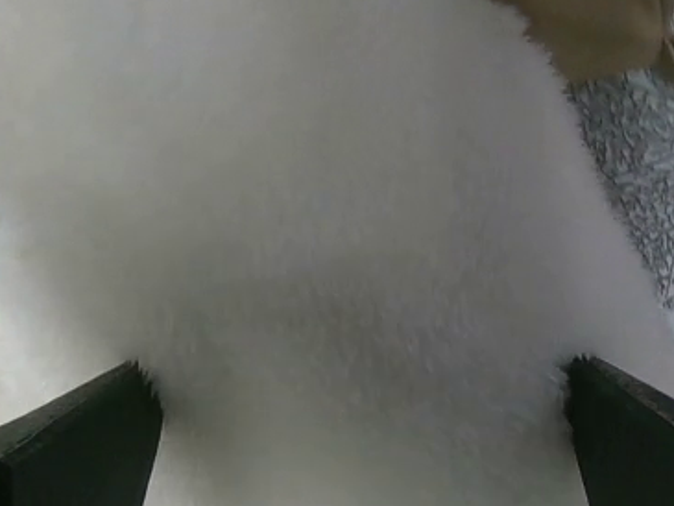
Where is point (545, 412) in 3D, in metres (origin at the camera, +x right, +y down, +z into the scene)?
(0.041, 0.032, 0.141)

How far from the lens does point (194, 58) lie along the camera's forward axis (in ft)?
0.46

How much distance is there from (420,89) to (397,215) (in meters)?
0.02

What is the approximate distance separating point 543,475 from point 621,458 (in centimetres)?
2.8

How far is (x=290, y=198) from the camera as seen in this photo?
0.456ft

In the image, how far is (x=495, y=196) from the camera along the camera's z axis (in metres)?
0.14

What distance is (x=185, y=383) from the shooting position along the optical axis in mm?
147

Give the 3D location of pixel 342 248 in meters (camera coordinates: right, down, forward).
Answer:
(0.001, -0.001, 0.139)

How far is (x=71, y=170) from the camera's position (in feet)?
0.49

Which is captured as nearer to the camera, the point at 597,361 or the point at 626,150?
the point at 597,361

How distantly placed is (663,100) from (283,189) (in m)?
0.16

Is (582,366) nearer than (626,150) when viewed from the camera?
Yes

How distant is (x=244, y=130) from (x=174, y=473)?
7.3cm

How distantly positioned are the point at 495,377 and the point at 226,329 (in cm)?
5.4

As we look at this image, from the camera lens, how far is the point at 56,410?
0.367ft

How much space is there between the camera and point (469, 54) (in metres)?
0.14

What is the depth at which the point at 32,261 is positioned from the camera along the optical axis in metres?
0.15

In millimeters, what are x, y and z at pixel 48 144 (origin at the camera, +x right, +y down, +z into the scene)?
(-58, -22, 149)

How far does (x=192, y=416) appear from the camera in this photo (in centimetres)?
14.8

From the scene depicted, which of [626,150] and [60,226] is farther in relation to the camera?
[626,150]

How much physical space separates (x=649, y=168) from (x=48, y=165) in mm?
185
